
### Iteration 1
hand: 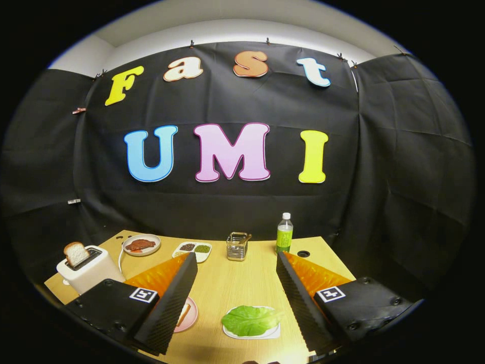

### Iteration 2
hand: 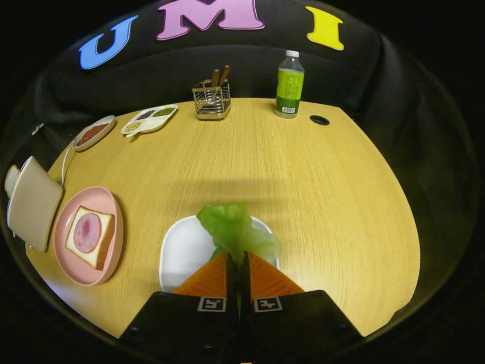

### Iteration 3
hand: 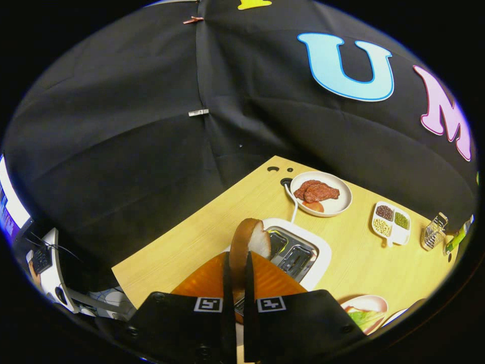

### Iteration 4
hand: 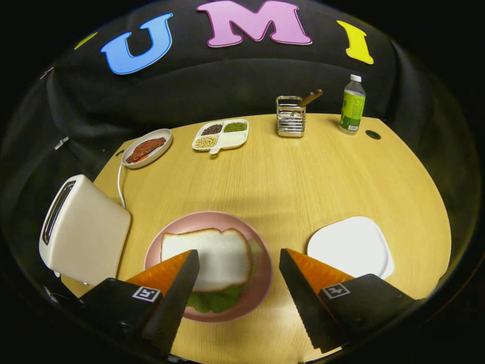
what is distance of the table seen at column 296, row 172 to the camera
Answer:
approx. 34.2cm
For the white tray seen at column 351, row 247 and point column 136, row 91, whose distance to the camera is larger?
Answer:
point column 136, row 91
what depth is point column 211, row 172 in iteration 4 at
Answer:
approx. 38.6cm
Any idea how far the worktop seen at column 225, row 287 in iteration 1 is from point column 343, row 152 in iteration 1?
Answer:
approx. 95.0cm
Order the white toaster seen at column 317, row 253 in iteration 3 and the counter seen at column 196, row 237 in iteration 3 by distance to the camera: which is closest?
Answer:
the white toaster
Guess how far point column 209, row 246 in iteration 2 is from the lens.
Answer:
approx. 19.5cm
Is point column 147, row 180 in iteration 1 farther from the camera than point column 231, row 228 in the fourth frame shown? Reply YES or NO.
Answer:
YES
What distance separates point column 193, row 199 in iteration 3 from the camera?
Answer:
approx. 86.8cm
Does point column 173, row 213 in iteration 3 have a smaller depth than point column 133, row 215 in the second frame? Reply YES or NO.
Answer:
NO
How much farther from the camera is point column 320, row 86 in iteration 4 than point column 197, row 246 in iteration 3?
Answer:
12.4cm
